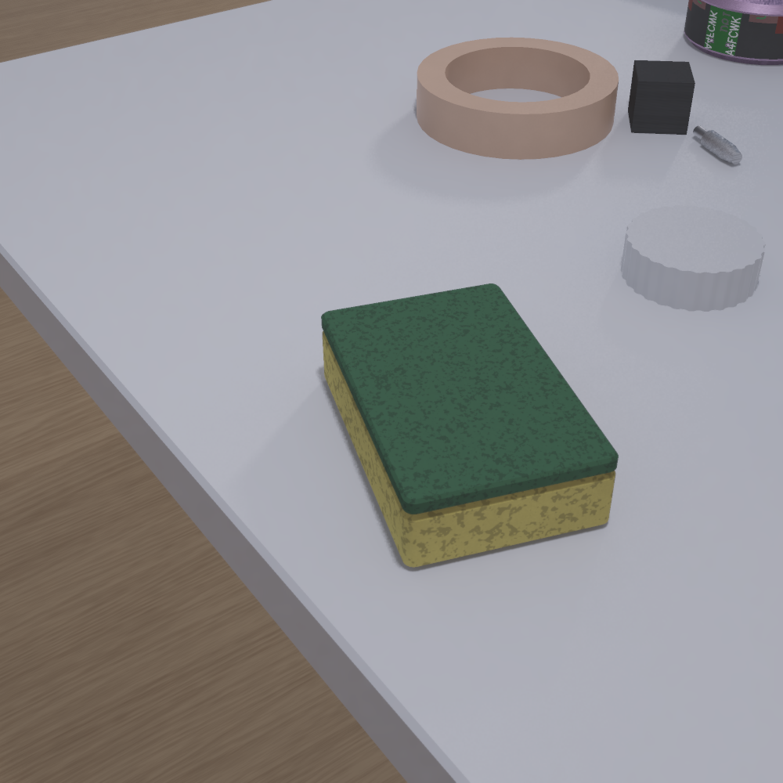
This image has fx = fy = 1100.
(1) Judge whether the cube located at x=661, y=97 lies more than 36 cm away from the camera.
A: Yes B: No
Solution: A
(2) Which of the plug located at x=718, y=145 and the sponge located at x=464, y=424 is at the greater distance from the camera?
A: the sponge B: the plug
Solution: B
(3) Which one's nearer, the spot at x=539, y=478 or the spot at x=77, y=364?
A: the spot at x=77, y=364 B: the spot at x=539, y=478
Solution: B
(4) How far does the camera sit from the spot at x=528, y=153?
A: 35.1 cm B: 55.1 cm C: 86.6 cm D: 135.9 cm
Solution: B
